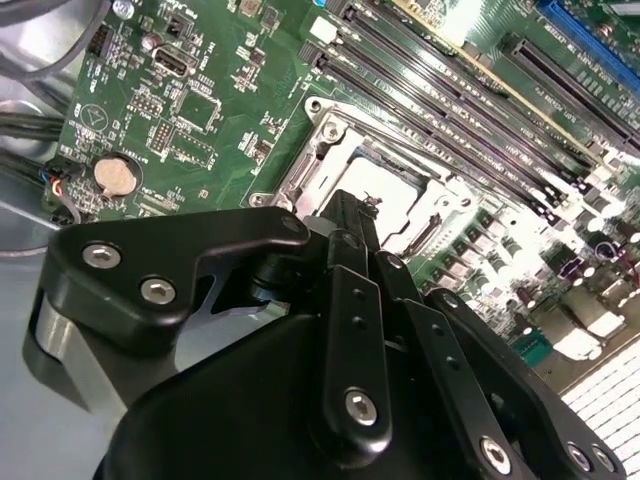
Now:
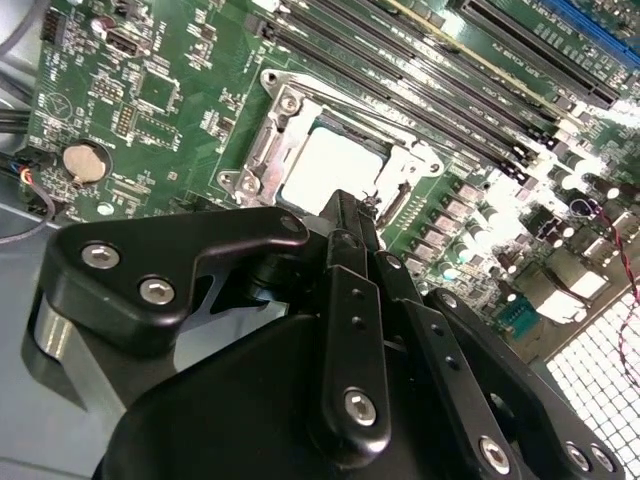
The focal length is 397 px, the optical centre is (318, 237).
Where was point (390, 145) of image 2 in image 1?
[427, 178]
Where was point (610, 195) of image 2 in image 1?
[633, 239]
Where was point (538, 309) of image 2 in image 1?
[554, 345]
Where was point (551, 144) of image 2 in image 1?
[583, 188]
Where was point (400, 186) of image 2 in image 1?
[431, 218]
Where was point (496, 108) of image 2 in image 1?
[532, 149]
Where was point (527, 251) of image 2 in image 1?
[545, 287]
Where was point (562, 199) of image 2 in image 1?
[584, 239]
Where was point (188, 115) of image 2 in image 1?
[227, 135]
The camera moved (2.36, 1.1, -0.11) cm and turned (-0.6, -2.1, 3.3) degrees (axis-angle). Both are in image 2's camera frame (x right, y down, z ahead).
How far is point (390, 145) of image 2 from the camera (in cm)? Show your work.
Same point in image 1: (427, 178)
Lens distortion: small
With the camera's turn undone = (427, 178) rotated by (0.6, 2.1, -3.3) degrees = (439, 166)
Disparity in x = 439 − 390 = 49 px
Pixels from centre = 439 − 318 = 121 px
Depth = (focal length × move right − pixels from centre × move ahead) ÷ disparity = (397 × 2.36 − 121 × (-0.11)) ÷ 49 = (936.92 − (-13.31)) ÷ 49 = 950.23 ÷ 49 = 19.4 cm
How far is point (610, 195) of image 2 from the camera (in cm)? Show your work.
Same point in image 1: (633, 239)
Lens distortion: small
With the camera's turn undone = (633, 239) rotated by (0.6, 2.1, -3.3) degrees = (657, 216)
Disparity in x = 657 − 610 = 47 px
Pixels from centre = 657 − 318 = 339 px
Depth = (focal length × move right − pixels from centre × move ahead) ÷ disparity = (397 × 2.36 − 339 × (-0.11)) ÷ 47 = (936.92 − (-37.29)) ÷ 47 = 974.21 ÷ 47 = 20.7 cm
